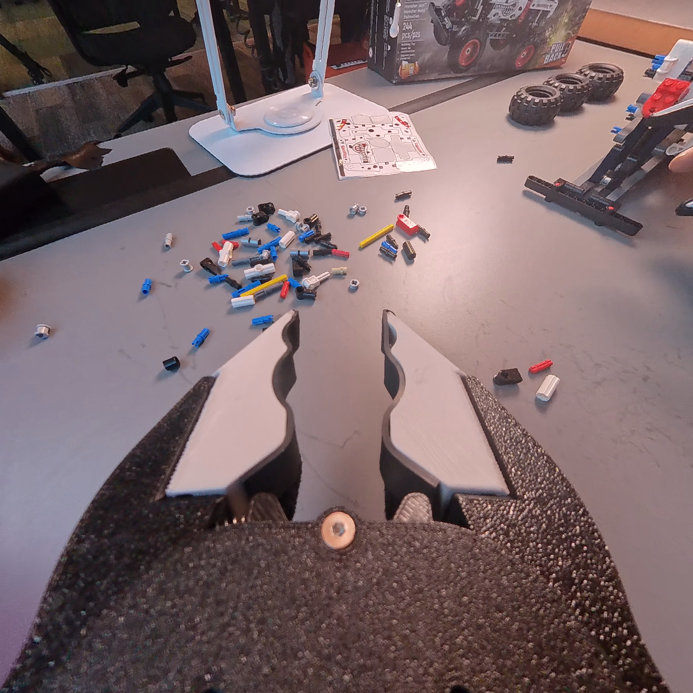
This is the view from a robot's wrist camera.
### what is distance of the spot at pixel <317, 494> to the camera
It's roughly 156 mm from the lens.

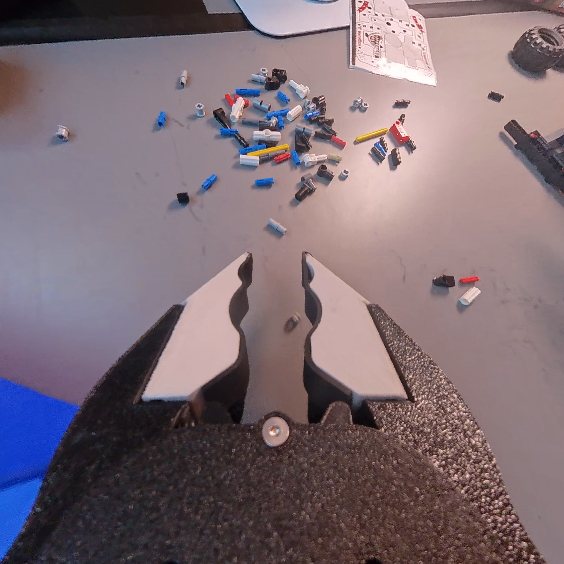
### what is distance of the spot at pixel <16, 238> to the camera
It's roughly 161 mm from the lens.

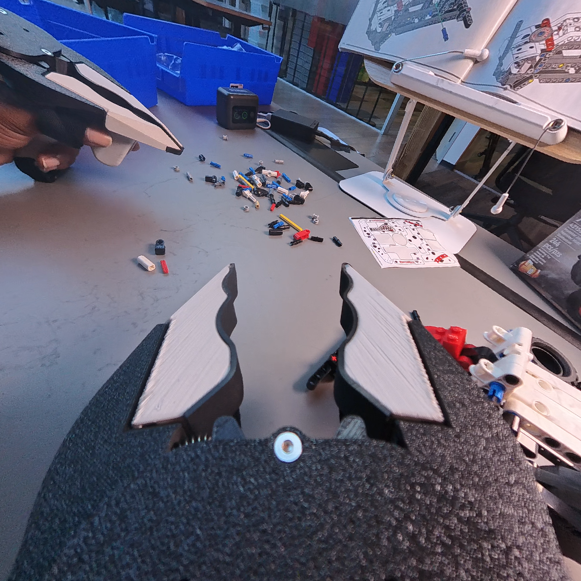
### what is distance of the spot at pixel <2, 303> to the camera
It's roughly 175 mm from the lens.

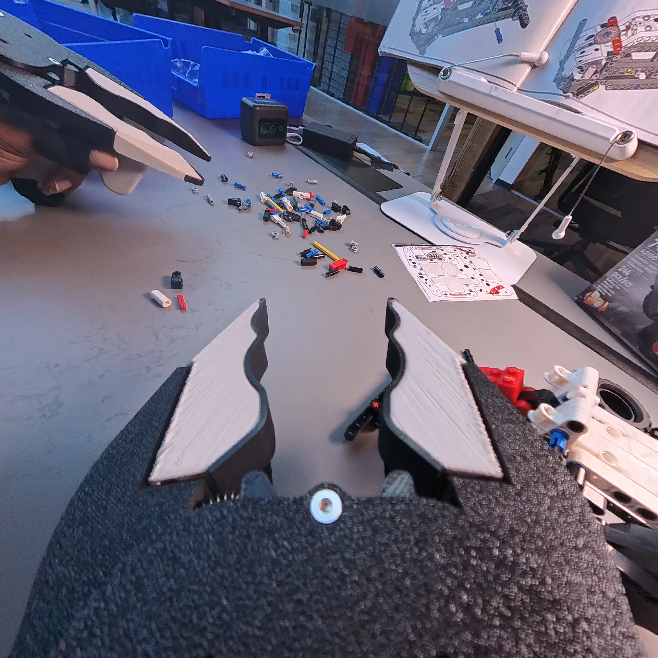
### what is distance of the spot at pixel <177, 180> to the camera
It's roughly 355 mm from the lens.

